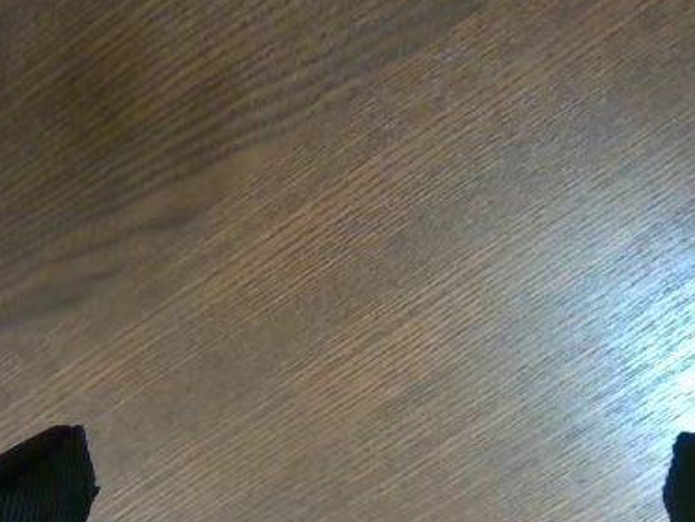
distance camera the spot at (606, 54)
0.203 m
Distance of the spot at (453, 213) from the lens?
0.216 m
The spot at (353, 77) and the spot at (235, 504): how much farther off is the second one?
0.033 m
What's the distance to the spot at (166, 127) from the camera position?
0.212 m
